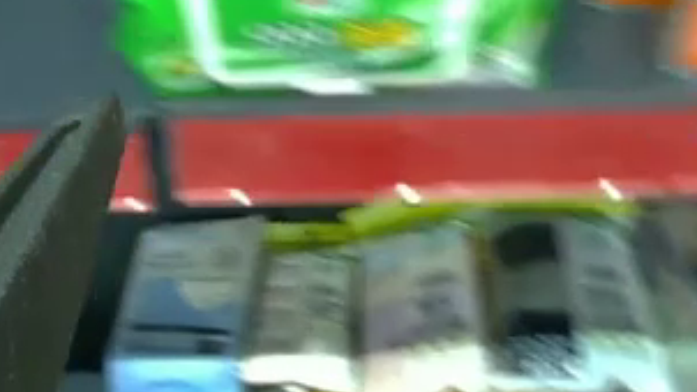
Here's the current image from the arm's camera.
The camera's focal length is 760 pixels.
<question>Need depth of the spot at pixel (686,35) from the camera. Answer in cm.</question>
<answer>About 35.1 cm from the camera.</answer>
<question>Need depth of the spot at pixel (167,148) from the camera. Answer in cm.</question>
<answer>About 35.1 cm from the camera.</answer>
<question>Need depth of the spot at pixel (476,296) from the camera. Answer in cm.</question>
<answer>About 70.9 cm from the camera.</answer>
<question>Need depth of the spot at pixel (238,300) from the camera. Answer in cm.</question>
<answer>About 74.5 cm from the camera.</answer>
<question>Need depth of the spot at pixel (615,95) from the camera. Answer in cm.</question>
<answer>About 35.1 cm from the camera.</answer>
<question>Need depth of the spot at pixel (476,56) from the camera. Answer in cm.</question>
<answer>About 33.3 cm from the camera.</answer>
